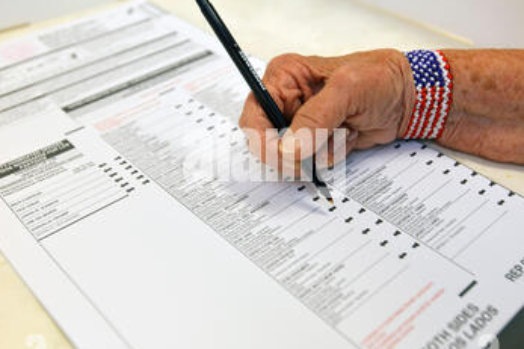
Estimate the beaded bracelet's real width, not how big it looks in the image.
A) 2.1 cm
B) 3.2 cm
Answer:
A
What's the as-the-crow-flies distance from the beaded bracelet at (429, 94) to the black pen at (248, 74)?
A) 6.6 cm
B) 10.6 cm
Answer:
B
